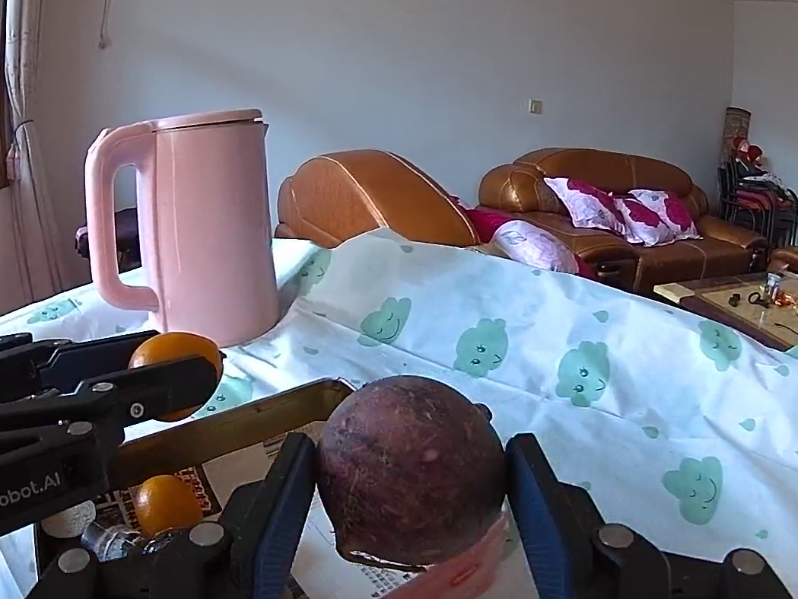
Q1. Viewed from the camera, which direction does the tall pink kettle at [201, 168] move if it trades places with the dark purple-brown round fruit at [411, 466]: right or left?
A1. right

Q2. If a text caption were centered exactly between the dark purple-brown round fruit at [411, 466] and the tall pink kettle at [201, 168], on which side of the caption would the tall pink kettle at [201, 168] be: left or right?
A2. left

